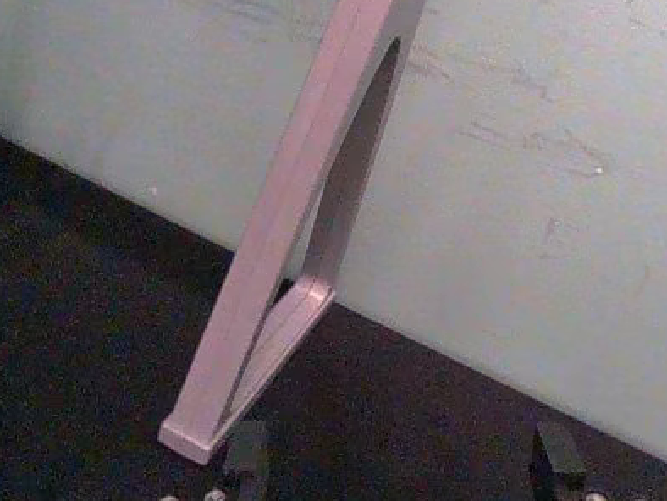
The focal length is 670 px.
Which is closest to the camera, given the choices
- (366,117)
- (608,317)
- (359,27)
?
(359,27)

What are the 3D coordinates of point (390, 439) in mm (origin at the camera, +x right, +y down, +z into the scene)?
(31, 101, 359)

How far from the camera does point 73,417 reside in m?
0.307

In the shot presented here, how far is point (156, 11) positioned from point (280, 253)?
0.774 ft

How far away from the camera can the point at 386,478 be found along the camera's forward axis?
1.099 ft

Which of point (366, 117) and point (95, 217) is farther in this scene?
point (95, 217)

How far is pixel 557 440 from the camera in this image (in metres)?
0.153

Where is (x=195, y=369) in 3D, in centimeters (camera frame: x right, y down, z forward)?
(-6.1, 5.3, 30.0)

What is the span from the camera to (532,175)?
1.273ft

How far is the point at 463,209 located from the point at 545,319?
0.288 feet

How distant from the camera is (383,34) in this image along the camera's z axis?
25.8cm

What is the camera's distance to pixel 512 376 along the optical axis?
436mm

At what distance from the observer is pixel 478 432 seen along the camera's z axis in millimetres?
386

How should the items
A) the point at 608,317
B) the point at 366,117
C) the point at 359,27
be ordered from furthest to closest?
the point at 608,317, the point at 366,117, the point at 359,27

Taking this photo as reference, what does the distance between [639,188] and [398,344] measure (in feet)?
0.574

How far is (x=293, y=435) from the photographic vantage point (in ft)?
1.115

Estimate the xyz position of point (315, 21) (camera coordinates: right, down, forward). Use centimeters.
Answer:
(-1.0, -13.9, 39.9)

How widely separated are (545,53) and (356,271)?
0.180 metres

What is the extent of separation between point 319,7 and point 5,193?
0.232 meters

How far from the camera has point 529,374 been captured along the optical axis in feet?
1.417

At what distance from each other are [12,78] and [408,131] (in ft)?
0.956

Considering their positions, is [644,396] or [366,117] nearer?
[366,117]

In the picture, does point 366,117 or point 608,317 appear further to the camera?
point 608,317
